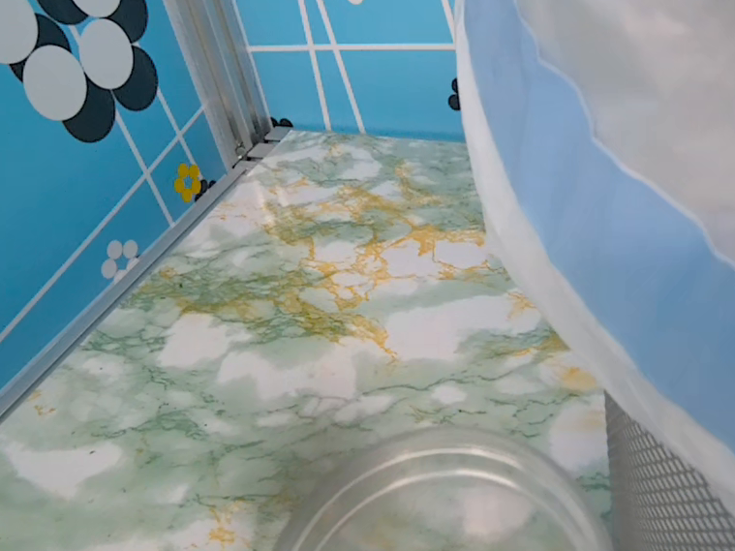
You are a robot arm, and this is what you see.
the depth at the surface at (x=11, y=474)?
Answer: It's about 0.373 m away.
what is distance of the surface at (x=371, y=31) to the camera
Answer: Roughly 0.539 m.
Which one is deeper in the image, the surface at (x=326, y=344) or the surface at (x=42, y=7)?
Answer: The surface at (x=42, y=7) is more distant.
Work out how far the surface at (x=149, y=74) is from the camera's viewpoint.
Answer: 0.557 m.
